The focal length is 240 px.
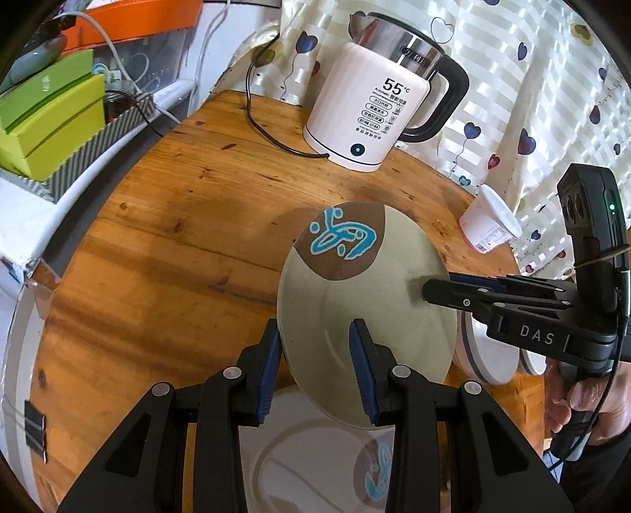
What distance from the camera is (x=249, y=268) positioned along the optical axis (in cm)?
20.7

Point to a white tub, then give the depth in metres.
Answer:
(491, 225), 0.327 metres

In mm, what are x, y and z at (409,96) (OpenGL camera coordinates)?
(126, 220, -243)

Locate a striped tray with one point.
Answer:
(95, 146)

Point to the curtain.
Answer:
[552, 98]

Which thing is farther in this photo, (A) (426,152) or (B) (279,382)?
(A) (426,152)

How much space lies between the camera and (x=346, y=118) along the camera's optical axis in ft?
0.93

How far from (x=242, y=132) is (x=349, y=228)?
26.2 cm

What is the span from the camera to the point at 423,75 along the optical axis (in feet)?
0.77

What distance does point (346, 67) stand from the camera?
0.24 metres

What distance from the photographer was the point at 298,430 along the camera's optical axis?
0.14 meters

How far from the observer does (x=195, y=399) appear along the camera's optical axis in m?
0.07

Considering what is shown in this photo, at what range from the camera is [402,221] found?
6.76 inches

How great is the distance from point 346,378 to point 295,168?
0.26 m

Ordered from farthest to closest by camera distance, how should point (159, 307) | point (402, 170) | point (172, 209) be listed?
point (402, 170) → point (172, 209) → point (159, 307)

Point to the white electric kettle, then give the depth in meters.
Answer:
(371, 114), 0.270 meters

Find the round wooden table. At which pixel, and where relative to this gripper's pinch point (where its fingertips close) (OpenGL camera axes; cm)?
(178, 221), offset (-12.9, 7.6, -7.3)

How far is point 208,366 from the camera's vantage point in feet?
0.51

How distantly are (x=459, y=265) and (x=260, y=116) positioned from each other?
409 mm

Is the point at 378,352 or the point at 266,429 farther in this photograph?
the point at 266,429

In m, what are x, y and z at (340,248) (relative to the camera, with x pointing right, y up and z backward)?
(0.016, 0.010, -0.148)

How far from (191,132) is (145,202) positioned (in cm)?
14.4
